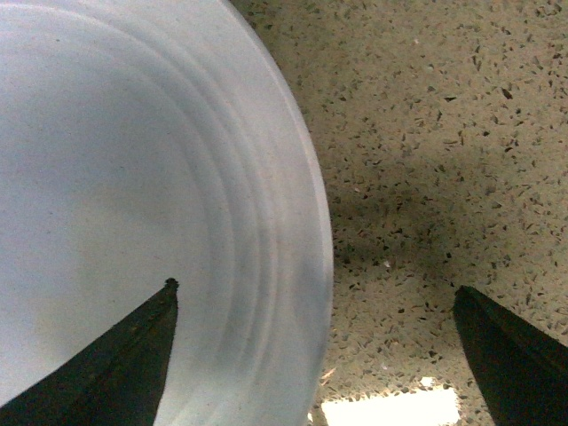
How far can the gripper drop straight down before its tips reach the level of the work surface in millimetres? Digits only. 19
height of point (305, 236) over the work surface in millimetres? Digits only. 20
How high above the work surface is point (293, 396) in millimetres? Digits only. 20
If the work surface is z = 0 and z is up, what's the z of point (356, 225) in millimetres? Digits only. 0
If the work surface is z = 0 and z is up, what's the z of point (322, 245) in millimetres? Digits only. 24
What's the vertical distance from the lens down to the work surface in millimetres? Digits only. 121
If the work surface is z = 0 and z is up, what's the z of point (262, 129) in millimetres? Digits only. 17
